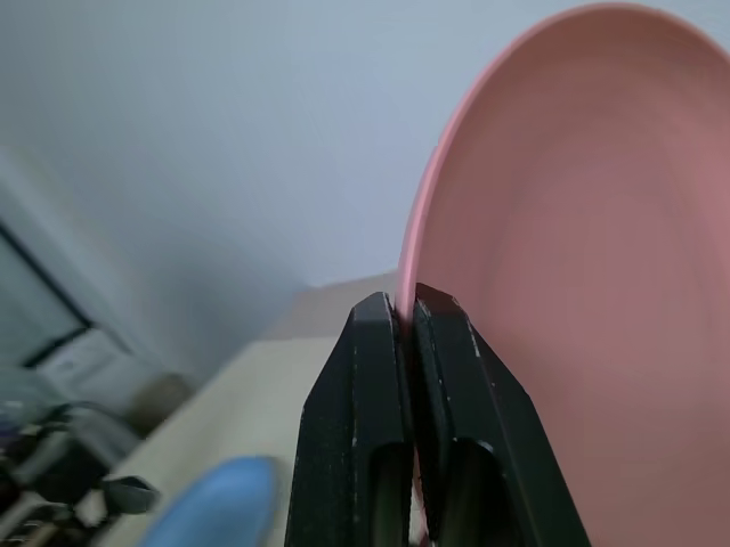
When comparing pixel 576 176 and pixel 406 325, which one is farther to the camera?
pixel 576 176

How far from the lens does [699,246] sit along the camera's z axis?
164mm

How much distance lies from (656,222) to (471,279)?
0.090m

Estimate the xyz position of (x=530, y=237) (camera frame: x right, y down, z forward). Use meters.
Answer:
(0.050, -0.010, 0.132)

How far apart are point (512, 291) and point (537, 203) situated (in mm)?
30

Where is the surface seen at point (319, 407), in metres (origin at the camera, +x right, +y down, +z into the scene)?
(-0.006, 0.019, 0.065)

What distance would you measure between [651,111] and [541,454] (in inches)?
5.62

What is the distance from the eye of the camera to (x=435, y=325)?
0.075 metres

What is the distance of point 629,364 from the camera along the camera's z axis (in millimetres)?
142

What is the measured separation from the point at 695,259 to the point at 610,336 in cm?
5.5

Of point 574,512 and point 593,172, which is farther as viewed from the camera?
point 593,172

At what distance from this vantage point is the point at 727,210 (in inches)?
6.42

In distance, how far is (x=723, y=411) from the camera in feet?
0.488

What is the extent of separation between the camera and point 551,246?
135 mm

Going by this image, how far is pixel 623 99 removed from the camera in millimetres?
145

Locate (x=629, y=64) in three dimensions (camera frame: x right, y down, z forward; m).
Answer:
(0.084, -0.065, 0.138)

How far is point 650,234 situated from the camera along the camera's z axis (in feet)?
0.514

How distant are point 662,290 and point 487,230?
0.262ft

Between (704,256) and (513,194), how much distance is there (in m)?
0.091

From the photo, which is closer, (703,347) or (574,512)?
(574,512)

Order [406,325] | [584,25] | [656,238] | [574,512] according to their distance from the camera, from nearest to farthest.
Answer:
[574,512] < [406,325] < [584,25] < [656,238]

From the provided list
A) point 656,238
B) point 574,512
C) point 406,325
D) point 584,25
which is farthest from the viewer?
point 656,238

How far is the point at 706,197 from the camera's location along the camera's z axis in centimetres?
16.3
